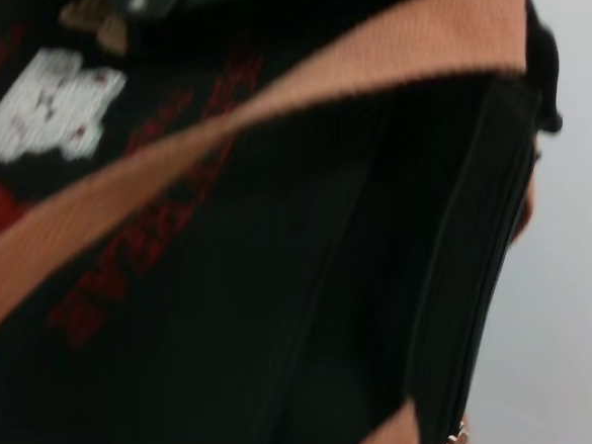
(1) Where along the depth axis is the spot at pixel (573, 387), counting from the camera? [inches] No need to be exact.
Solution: About 16 in.
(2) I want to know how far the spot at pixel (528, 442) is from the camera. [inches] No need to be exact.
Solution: About 16 in from the camera.
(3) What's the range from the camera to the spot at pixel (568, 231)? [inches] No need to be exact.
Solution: About 17 in from the camera.
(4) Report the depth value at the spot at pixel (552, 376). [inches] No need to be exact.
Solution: Its depth is about 16 in.
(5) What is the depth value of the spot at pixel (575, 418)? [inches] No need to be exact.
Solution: I'd estimate 16 in.
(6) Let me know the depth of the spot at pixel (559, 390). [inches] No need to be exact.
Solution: I'd estimate 16 in.
